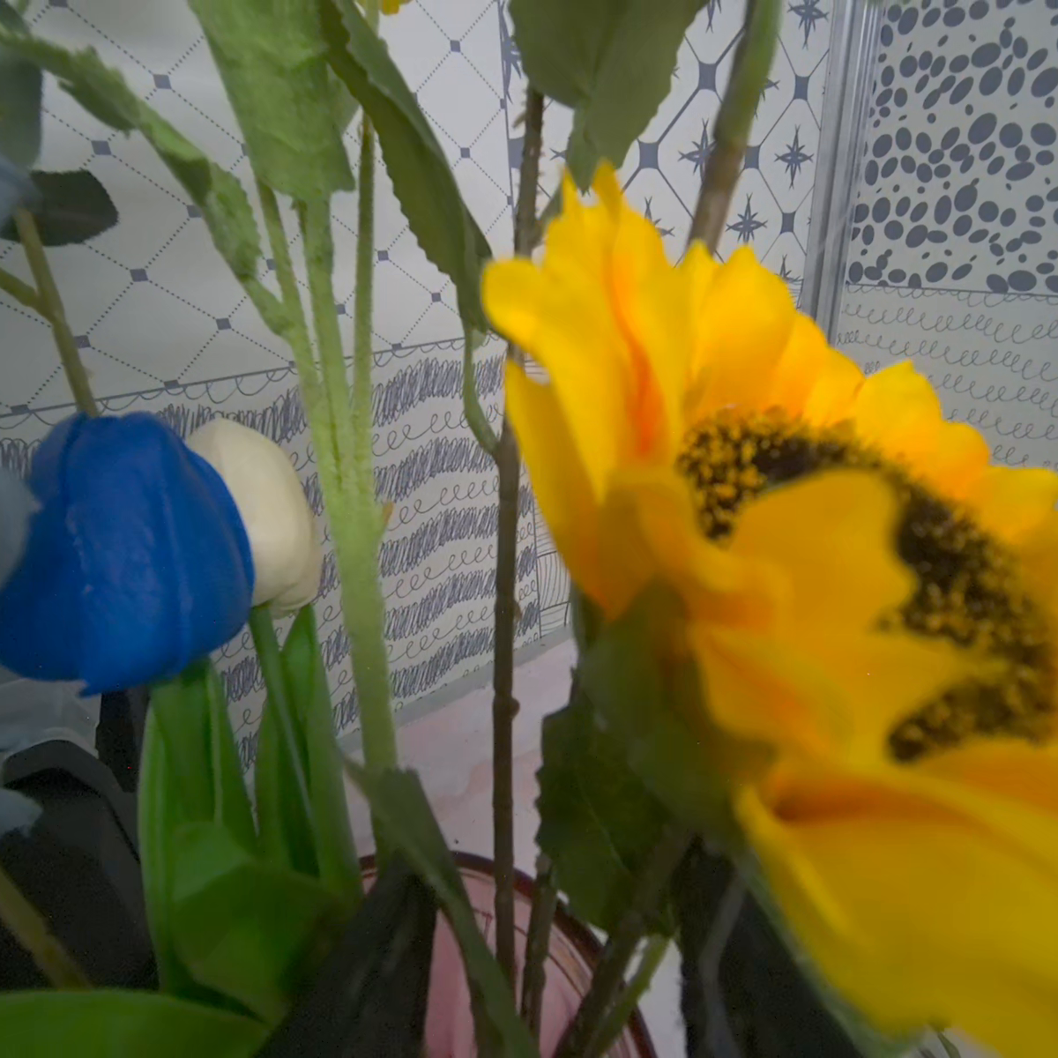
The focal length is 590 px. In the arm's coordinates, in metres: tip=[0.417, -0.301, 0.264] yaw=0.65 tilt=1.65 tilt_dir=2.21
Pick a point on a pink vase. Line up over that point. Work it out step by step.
Pink vase: at (450, 989)
Spot straight below the gripper: (560, 850)
Offset right in the picture: about -0.023 m
Offset up in the picture: about 0.003 m
Picture right, in the arm's axes = (cos(yaw), sin(yaw)) = (cos(0.65), sin(0.65)) = (0.796, 0.605)
Picture up, in the arm's axes = (-sin(yaw), cos(yaw)) = (-0.605, 0.796)
Move = offset right * picture right + offset up * picture up = -0.023 * (0.796, 0.605) + 0.003 * (-0.605, 0.796) = (-0.020, -0.012) m
Target = tip + move = (0.417, -0.301) + (-0.020, -0.012) = (0.397, -0.313) m
Length of the move = sqrt((-0.020)^2 + (-0.012)^2) = 0.023 m
Lined up already (within 0.02 m)? 0.023 >= 0.02, so no
